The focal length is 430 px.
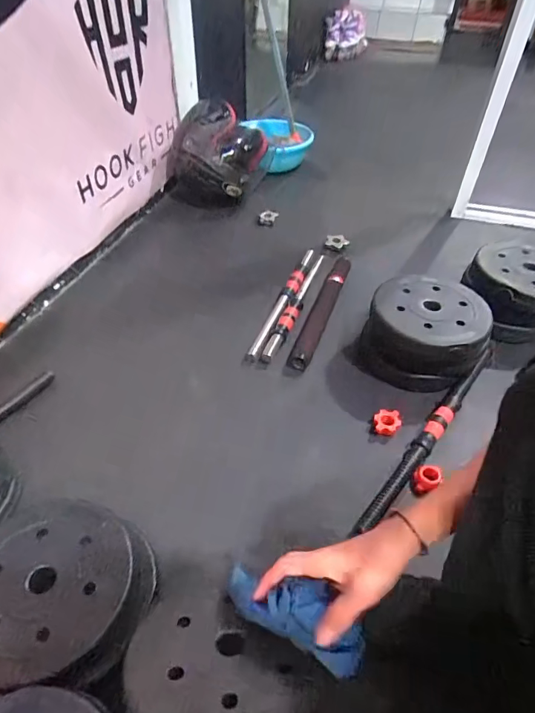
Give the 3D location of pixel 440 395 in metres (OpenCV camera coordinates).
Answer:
(0.333, 0.075, 0.832)

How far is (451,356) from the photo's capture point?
0.771 meters

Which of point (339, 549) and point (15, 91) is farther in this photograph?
point (15, 91)

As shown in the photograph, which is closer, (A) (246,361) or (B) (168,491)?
(B) (168,491)

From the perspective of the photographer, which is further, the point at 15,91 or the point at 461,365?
the point at 15,91

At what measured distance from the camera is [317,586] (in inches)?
17.24

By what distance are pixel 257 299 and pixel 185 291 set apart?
9.39 inches

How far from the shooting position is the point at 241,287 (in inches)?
56.01

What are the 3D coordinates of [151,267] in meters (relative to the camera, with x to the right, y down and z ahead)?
(-0.373, -0.285, 1.394)

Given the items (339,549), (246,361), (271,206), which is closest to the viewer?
(339,549)

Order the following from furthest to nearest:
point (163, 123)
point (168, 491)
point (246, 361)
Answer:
point (163, 123) → point (246, 361) → point (168, 491)

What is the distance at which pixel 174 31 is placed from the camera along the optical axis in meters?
1.248

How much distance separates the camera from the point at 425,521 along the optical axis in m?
0.430

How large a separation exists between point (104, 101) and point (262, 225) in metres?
0.512

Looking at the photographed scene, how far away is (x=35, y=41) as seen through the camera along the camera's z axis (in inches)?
34.83

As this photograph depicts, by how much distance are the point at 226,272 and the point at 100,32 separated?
66.3cm

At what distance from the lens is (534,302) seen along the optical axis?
86.7cm

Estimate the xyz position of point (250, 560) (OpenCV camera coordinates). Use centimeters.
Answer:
(-2.4, 28.4, 60.3)

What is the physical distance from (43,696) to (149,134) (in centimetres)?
128.1

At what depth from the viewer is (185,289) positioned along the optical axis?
55.36 inches

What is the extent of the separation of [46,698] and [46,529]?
20.1cm

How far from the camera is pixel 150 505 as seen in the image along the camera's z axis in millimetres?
755

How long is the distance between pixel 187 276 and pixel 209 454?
2.481 feet
